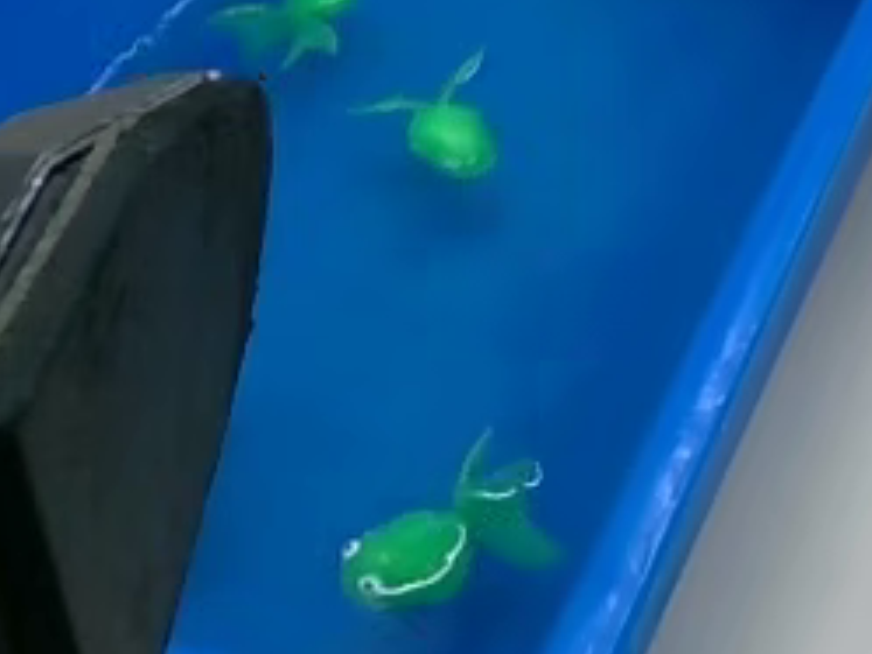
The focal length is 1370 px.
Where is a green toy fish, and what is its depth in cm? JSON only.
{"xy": [414, 561], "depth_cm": 22.7}
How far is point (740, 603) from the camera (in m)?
0.243
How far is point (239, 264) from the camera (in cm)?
9.3
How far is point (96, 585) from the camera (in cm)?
6.5
